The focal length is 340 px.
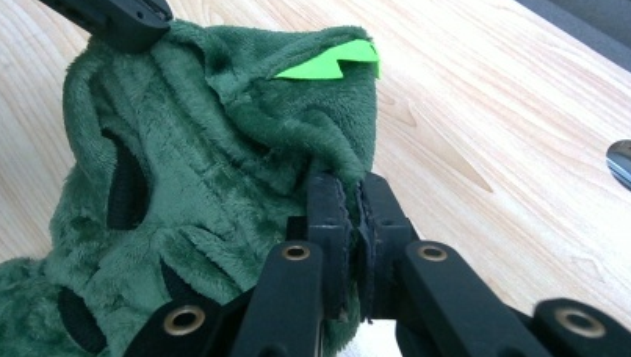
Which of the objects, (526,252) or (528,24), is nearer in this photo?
(526,252)

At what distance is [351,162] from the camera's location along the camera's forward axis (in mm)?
95

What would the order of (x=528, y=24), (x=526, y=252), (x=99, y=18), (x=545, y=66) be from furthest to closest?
(x=528, y=24) → (x=545, y=66) → (x=526, y=252) → (x=99, y=18)

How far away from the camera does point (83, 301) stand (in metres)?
0.141

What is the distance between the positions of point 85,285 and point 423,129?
22.9 centimetres

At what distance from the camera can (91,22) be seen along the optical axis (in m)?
0.128

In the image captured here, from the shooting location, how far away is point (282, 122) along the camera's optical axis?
100 millimetres

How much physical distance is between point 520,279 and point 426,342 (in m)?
0.188

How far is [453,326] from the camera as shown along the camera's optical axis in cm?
5.1

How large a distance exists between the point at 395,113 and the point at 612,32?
1352 mm

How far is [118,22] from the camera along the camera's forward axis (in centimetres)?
12.8

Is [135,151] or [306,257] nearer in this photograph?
[306,257]

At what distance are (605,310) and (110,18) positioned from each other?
0.991ft

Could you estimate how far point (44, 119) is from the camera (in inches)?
9.88

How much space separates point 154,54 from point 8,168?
18.6 cm

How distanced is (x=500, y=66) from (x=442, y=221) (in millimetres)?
158

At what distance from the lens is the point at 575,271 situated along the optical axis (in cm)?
21.7

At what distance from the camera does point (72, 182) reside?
0.514 ft

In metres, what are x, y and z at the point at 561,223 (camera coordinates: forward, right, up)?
(0.231, 0.168, -0.031)

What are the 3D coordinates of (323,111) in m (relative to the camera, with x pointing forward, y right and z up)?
(0.100, 0.002, 0.020)

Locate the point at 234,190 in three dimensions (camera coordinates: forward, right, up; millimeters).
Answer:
(113, -27, -4)

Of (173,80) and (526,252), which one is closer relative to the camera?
(173,80)

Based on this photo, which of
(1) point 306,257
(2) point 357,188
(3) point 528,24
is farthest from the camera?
(3) point 528,24
